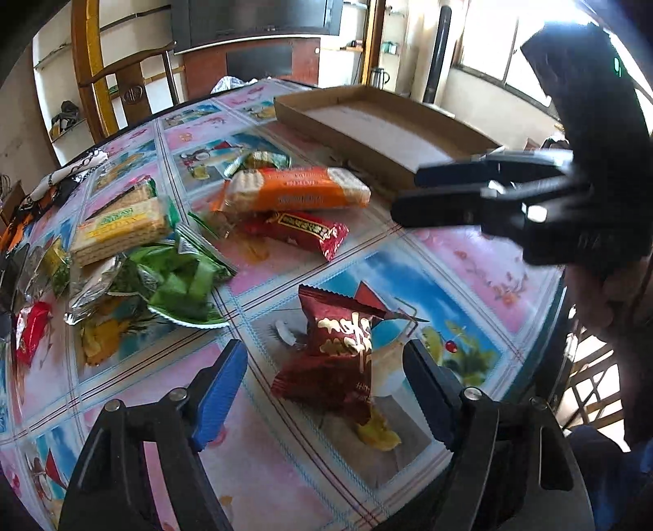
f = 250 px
* **depth reading for the red bar at (x=306, y=230) (inches):** 6.9
* **camera range gap the orange crackers at (x=298, y=190) over the green packets at (x=180, y=282) (inches):** 2.1
* **the yellow wafers at (x=123, y=228) distance from the orange crackers at (x=298, y=190) (inches):** 5.5
* **range to the yellow wafers at (x=123, y=228) (inches):** 5.6
* **pixel (x=451, y=80) ↔ the maroon packet at (x=339, y=351) distance (inches):** 131.7
